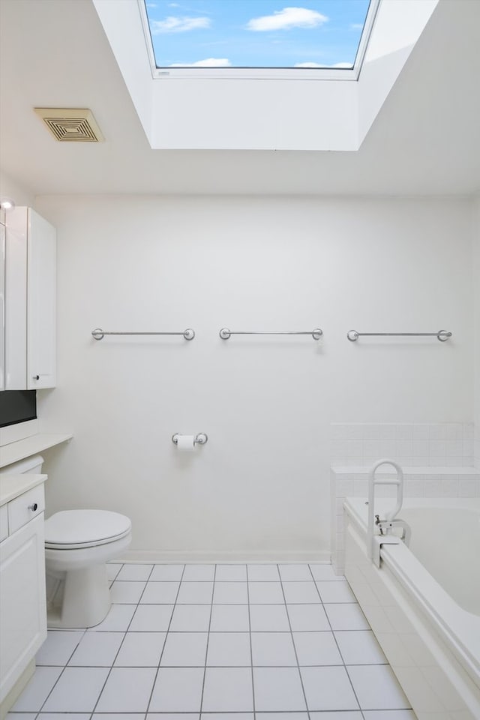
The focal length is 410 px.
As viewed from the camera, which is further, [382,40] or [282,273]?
[282,273]

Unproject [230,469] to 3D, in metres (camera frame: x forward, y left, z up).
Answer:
(2.55, 0.06, -0.67)

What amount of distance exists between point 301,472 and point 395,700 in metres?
1.19

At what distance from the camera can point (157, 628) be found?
1918mm

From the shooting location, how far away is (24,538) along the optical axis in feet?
5.08

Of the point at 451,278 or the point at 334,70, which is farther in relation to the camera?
the point at 451,278

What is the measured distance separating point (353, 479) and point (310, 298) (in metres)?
1.10

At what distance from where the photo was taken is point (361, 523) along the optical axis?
204 cm

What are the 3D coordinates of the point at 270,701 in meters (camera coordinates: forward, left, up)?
(1.51, -0.11, -1.25)

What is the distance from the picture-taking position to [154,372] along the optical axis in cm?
254

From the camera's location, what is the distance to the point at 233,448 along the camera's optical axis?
255 cm

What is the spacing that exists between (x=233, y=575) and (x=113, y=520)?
0.79 m

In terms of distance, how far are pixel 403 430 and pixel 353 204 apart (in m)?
1.43

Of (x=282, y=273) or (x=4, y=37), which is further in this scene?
(x=282, y=273)

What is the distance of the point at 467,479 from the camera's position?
2.39 metres

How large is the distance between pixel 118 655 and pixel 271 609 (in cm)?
74

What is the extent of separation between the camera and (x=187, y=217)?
255cm

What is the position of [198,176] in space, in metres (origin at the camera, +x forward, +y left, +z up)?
(2.31, 0.23, 1.02)

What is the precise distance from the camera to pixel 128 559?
254 centimetres

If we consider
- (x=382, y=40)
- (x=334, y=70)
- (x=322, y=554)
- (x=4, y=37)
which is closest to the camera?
(x=4, y=37)

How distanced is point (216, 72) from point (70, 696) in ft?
8.96

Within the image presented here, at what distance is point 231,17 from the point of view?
1.85 metres

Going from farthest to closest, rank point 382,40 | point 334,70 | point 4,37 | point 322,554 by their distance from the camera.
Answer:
1. point 322,554
2. point 334,70
3. point 382,40
4. point 4,37
